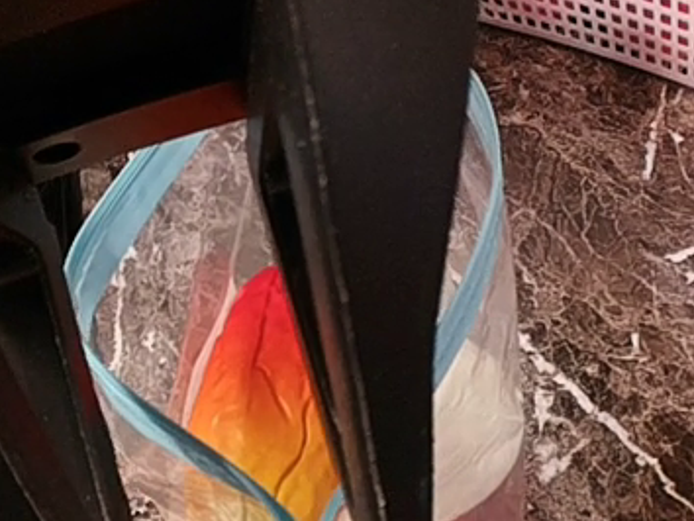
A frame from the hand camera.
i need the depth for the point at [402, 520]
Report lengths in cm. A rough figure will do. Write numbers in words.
Seven centimetres.
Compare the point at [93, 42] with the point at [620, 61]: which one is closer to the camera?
The point at [93, 42].
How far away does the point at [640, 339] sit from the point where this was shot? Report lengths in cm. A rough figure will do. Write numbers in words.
Twenty-nine centimetres.
